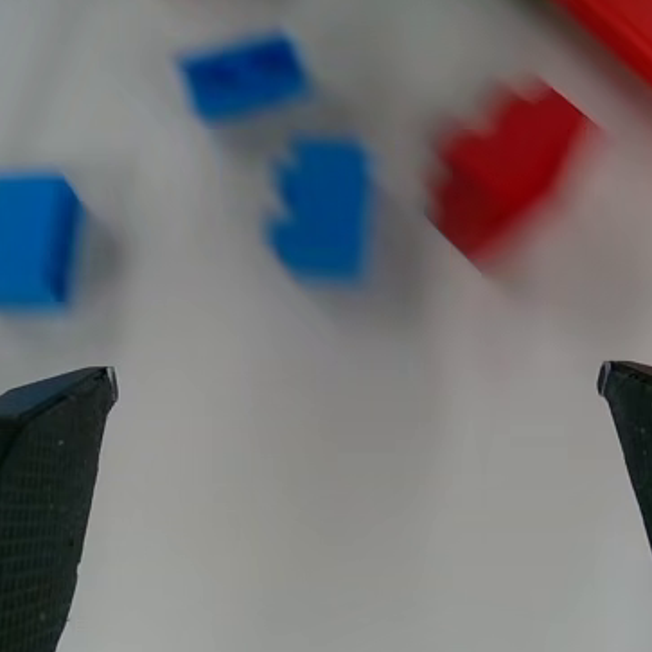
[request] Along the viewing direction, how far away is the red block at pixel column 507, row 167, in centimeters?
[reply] 16.5 centimeters or so.
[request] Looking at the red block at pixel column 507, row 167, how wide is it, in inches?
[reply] 0.9 inches wide.
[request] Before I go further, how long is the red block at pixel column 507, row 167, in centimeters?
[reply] I'd guess 4.4 centimeters.
